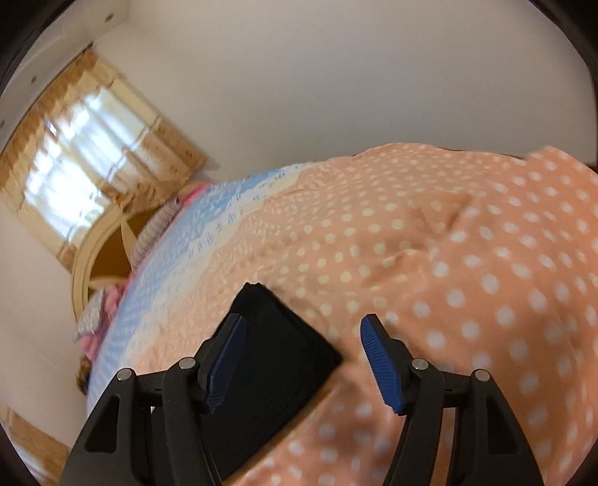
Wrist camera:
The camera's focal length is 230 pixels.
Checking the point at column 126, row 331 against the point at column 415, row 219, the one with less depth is the point at column 415, row 219.
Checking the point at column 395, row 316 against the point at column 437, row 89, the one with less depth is the point at column 395, row 316.
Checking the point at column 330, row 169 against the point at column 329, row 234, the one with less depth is the point at column 329, row 234.
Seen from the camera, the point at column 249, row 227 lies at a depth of 0.402 m.
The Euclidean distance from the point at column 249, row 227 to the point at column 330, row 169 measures 0.175 m.
